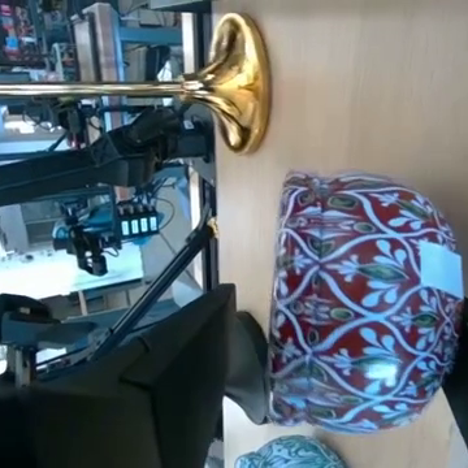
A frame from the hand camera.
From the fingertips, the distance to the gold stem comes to 14.9 centimeters.
